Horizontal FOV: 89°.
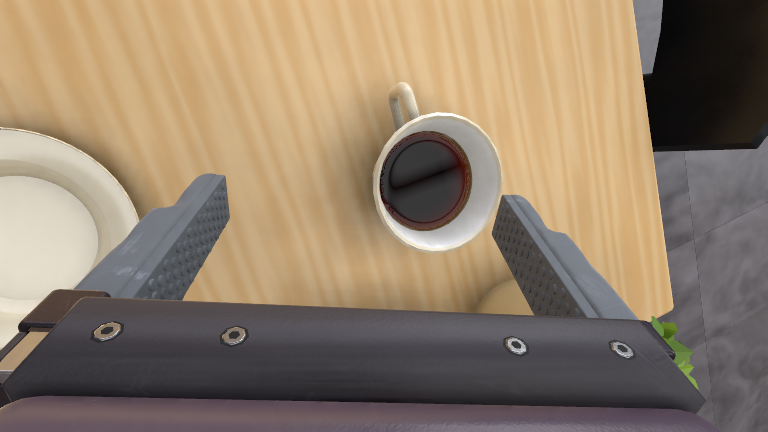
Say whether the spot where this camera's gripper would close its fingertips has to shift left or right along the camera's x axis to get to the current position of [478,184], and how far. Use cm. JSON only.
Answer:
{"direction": "right", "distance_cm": 7.7}

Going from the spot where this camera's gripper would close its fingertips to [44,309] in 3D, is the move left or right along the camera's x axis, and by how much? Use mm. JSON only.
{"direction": "left", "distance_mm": 62}

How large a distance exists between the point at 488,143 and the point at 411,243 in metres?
0.086

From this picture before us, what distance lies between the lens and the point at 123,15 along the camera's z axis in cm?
25.3

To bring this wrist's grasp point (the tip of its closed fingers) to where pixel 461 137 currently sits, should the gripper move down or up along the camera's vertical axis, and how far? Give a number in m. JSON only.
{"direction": "up", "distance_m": 0.051}

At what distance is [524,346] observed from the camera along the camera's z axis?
0.237 feet

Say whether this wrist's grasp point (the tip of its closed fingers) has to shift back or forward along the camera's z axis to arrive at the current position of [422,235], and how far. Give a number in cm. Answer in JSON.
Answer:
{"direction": "forward", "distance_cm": 12.0}

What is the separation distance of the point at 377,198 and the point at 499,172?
8.9 cm

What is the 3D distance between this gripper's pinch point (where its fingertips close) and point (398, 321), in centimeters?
9.2

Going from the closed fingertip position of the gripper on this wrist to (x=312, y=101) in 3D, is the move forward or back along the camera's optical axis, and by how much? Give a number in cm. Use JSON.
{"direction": "forward", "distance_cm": 13.2}

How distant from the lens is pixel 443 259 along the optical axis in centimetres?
34.9

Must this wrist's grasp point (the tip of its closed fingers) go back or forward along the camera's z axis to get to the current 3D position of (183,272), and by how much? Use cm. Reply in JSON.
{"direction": "back", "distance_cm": 4.6}

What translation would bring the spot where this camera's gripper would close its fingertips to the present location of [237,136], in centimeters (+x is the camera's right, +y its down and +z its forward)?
(-9.8, -5.3, 12.1)

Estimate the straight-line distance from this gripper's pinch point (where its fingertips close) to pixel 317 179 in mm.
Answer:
151

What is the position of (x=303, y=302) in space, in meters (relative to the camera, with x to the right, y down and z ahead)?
(-0.065, 0.070, 0.319)

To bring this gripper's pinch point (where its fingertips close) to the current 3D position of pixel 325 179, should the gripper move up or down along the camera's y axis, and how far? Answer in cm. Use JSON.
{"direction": "up", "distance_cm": 2.4}

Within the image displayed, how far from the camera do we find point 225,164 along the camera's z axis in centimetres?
28.5

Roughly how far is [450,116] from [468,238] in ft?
0.275

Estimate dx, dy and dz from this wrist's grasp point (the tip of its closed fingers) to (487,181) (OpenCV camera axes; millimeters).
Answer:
(82, -21, 119)

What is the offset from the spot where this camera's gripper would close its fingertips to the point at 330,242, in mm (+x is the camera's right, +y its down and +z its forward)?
(-36, 25, 153)
